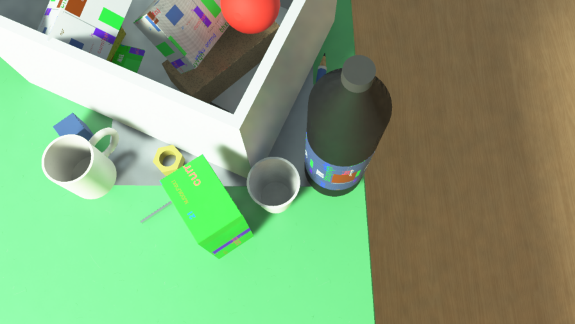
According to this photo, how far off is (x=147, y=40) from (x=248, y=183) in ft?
1.072

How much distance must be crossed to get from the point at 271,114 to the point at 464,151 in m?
1.201

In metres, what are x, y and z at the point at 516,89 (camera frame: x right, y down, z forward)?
(0.803, -0.256, 1.738)

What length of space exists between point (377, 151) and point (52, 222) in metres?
1.161

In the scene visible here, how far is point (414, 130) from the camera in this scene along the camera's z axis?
66.91 inches

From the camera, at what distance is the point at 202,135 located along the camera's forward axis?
61.7 centimetres

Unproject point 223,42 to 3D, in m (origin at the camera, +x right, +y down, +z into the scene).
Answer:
(-0.096, -0.177, 0.736)

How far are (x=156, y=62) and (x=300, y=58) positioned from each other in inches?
10.08

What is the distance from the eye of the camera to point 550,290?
153.7 centimetres

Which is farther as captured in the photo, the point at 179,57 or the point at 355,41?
the point at 355,41

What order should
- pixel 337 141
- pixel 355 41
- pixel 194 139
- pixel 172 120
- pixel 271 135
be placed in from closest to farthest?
1. pixel 337 141
2. pixel 172 120
3. pixel 194 139
4. pixel 271 135
5. pixel 355 41

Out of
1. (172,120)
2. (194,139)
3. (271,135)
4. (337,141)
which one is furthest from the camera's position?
(271,135)

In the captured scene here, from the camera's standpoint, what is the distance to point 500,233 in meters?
1.591

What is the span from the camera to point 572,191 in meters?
1.628

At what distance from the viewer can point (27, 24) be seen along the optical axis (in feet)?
2.359

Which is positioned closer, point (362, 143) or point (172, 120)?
point (362, 143)

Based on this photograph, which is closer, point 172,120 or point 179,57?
point 172,120

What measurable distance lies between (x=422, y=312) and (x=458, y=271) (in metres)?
0.174

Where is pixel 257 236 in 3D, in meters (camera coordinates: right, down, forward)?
(-0.043, 0.107, 0.713)

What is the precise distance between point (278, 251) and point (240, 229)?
10.9cm

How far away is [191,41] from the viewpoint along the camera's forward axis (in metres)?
0.665

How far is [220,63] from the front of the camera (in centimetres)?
72.7

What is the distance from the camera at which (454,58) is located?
1777 millimetres
